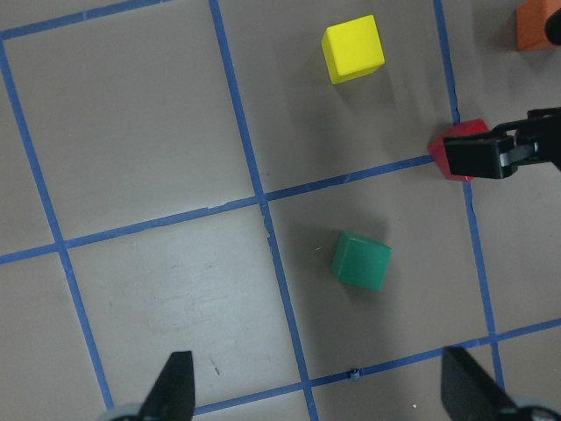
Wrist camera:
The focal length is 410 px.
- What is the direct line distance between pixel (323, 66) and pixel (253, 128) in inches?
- I get 4.1 inches.
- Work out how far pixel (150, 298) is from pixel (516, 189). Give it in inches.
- Around 18.0 inches.
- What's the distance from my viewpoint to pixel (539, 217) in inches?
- It's about 19.3 inches away.
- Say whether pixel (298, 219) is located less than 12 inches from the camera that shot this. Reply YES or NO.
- NO
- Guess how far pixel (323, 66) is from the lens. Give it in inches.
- About 18.1 inches.
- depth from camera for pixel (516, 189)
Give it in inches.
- Approximately 19.1 inches.
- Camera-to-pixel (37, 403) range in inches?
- It's 19.5 inches away.
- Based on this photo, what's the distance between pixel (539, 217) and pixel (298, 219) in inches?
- It's about 11.5 inches.
